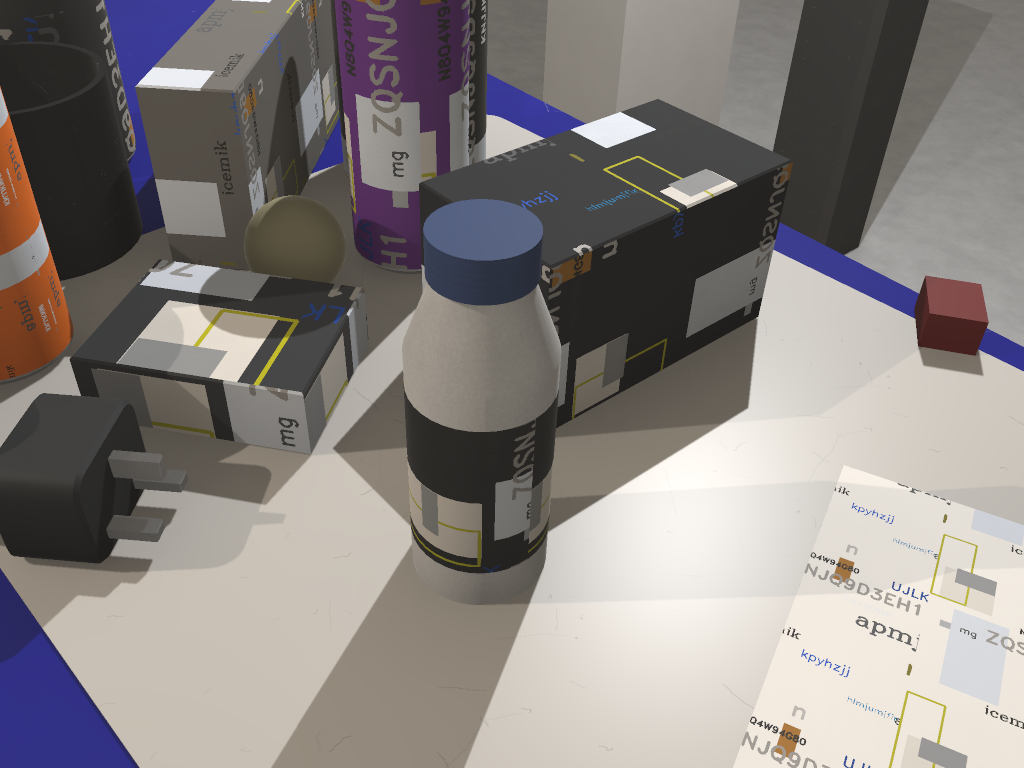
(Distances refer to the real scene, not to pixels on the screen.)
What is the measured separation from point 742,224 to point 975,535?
0.458ft

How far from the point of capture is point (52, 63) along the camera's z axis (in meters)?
0.454

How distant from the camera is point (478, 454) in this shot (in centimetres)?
27.0

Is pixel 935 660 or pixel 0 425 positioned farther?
pixel 0 425

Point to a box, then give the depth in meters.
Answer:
[636,238], 0.346 meters

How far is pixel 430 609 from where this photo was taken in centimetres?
30.8

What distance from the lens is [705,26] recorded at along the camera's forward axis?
5.054 ft

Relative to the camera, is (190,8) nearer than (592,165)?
No

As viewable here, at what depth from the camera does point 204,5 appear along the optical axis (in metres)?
0.717

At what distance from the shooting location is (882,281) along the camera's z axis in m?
0.461

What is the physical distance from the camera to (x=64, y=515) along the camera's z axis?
0.299 metres

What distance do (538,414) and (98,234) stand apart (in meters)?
0.265

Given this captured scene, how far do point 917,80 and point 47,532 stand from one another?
10.148ft

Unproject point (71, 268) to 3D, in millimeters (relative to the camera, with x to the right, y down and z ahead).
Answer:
(-193, -51, 440)

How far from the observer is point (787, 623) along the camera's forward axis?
0.308 m

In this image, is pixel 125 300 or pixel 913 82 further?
pixel 913 82

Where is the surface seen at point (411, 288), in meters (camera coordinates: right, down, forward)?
(-0.044, -0.042, 0.444)

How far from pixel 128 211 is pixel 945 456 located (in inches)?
14.18
